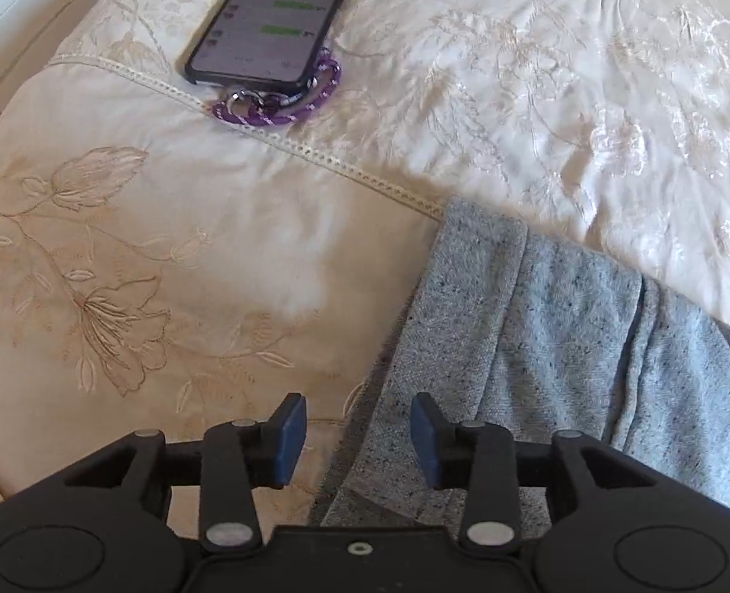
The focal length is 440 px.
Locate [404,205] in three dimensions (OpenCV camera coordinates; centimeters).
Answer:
(2.0, -4.6, 22.3)

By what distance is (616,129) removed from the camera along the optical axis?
0.793 ft

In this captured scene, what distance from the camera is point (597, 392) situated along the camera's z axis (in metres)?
0.181

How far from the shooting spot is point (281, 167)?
0.223 metres

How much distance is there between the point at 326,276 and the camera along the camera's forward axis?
20.9cm

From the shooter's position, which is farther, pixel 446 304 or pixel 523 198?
pixel 523 198

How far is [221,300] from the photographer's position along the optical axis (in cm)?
19.9

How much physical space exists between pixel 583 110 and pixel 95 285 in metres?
0.299

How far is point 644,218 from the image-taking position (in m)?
0.231

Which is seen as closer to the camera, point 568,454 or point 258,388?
point 568,454

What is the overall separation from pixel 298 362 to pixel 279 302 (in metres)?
0.029

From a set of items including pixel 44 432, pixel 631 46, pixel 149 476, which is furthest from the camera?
pixel 631 46

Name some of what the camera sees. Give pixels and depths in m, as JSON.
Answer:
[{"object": "black phone", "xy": [275, 14], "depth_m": 0.241}, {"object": "purple strap", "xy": [278, 107], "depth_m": 0.232}, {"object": "embroidered bedspread", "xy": [595, 62], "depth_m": 0.253}]

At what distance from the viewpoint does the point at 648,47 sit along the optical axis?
0.881 feet

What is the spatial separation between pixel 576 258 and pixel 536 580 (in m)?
0.175

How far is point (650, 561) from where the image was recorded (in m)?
0.047

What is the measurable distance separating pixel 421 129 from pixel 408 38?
6.9cm

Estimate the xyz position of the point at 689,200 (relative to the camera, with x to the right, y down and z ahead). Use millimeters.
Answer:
(225, -67, 240)
